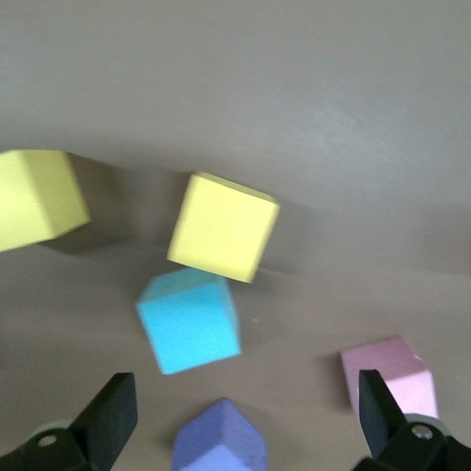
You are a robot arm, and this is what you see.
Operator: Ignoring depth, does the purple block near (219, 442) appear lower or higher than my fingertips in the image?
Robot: In the image, the purple block near (219, 442) appears lower than the fingertips.
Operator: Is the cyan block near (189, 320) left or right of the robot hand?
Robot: Left!
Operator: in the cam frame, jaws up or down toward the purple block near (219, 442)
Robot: Should be down.
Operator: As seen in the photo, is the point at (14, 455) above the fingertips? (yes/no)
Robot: No.
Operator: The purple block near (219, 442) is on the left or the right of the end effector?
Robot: The answer is left.
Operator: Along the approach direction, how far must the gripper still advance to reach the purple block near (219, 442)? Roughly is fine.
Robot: 0.13 m or so.
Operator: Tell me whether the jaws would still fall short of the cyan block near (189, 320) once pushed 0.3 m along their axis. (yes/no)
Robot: No
